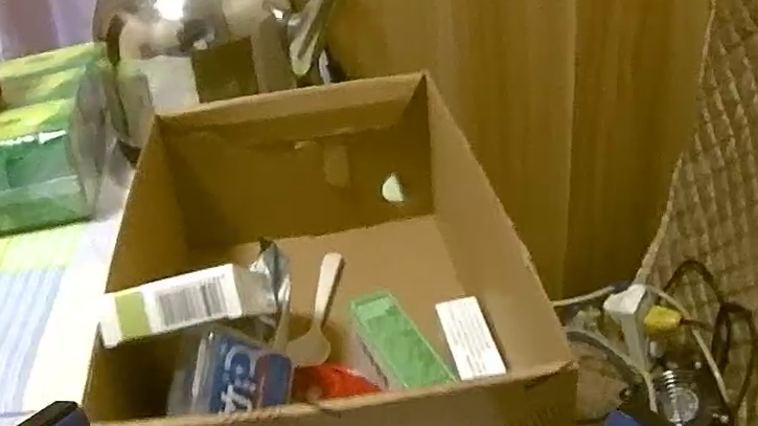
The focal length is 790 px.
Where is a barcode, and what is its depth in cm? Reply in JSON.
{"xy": [194, 303], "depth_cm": 35.6}
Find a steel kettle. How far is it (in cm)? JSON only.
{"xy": [206, 15], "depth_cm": 69.5}
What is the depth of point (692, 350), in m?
0.867
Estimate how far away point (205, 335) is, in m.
0.363
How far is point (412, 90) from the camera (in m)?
0.582
